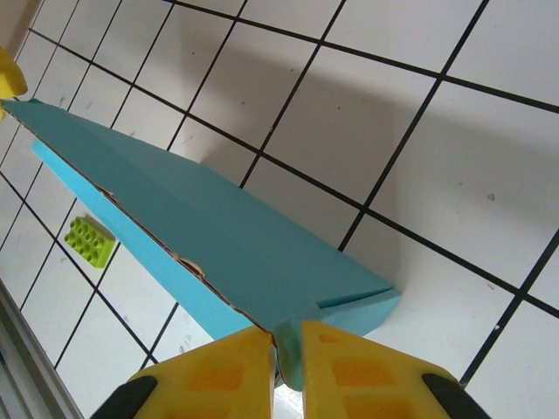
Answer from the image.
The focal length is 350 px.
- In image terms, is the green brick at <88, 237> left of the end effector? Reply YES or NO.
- YES
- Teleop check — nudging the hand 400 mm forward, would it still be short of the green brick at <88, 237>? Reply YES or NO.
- NO
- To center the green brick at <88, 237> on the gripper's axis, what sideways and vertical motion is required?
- left: 199 mm, down: 108 mm
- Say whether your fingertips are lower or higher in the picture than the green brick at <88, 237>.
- lower
